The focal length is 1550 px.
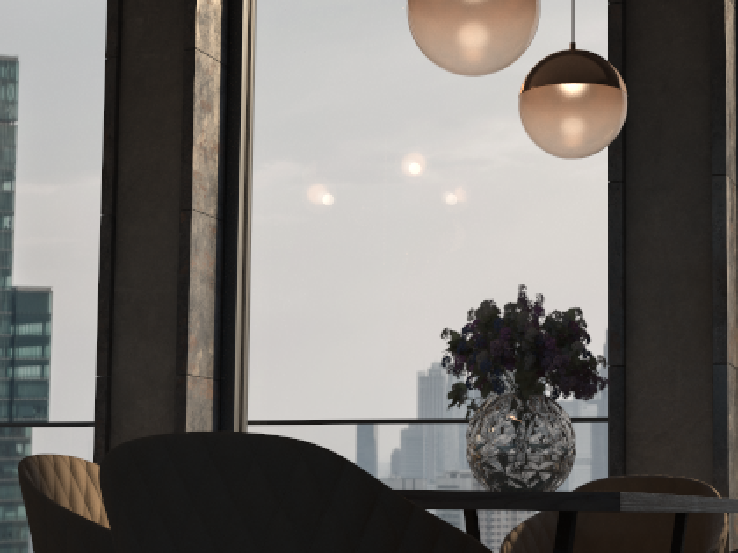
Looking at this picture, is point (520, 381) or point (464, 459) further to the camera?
point (464, 459)

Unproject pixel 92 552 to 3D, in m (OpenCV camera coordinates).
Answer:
(-0.48, 0.48, 2.66)

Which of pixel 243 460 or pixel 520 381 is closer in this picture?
pixel 243 460

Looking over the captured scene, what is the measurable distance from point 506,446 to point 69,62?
3.86 metres

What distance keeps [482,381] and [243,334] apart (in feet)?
9.62

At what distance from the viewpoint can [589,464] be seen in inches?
207

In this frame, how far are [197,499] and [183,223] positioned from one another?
3.73 metres

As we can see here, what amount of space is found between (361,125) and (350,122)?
0.15 ft

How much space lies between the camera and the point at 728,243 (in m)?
4.91

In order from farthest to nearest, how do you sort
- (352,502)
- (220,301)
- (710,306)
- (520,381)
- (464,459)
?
1. (220,301)
2. (464,459)
3. (710,306)
4. (520,381)
5. (352,502)

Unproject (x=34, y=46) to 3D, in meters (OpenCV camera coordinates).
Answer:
(-1.36, -0.93, 6.36)

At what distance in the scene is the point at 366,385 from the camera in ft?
18.4

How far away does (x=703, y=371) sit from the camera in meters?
4.89

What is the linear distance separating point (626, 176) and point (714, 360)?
676mm

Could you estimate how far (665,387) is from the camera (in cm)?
493

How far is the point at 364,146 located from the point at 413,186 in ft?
0.84

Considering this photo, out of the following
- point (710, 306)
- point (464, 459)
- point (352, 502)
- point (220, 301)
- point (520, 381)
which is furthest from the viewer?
point (220, 301)

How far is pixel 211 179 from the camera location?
19.0 ft

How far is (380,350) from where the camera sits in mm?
5598

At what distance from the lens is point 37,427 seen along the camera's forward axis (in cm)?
610

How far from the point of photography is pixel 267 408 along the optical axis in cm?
574

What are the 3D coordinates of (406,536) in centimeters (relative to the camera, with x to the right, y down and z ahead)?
(5, 33, 194)
